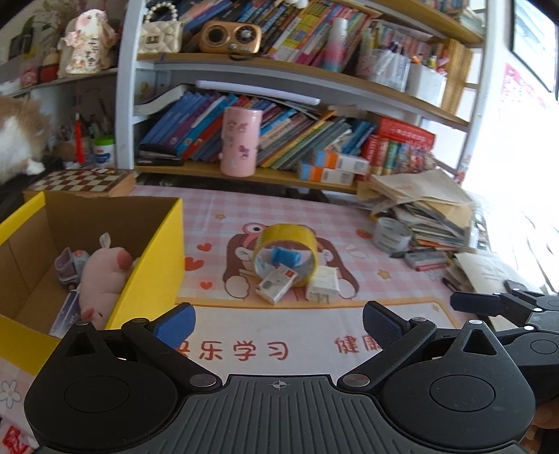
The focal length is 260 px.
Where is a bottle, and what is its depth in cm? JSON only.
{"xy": [338, 30], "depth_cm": 47.1}
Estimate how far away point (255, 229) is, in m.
0.494
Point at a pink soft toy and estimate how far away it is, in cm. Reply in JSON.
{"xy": [107, 268], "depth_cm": 23.2}
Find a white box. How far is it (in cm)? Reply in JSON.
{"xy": [323, 287], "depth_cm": 34.2}
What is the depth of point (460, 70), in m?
0.518
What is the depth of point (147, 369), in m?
0.059
